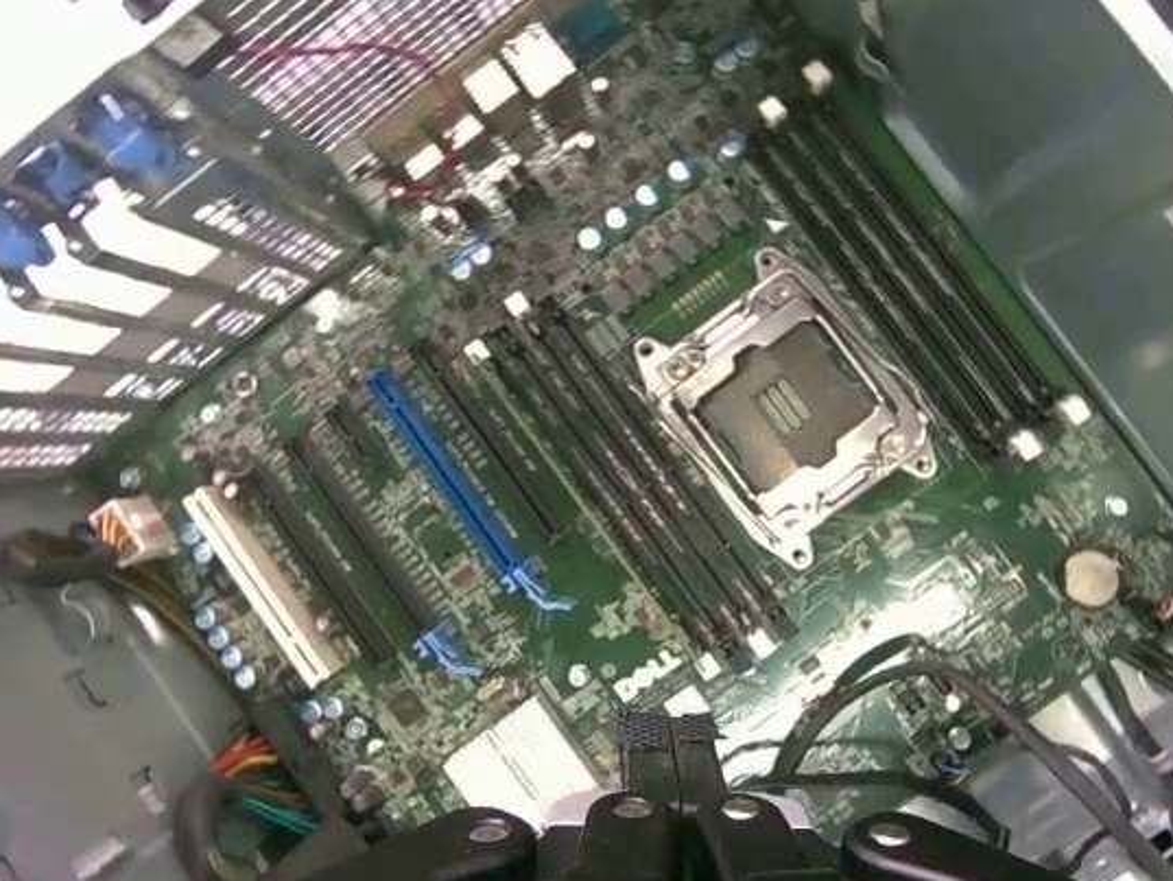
Which way should the camera turn, right or left, for the CPU socket to still be visible after whatever is at the centre of the current view has left the frame?
Answer:
Right.
For a person standing where the camera is and facing the same way, which hand, right or left, is farther from the CPU socket?
Answer:
Left.
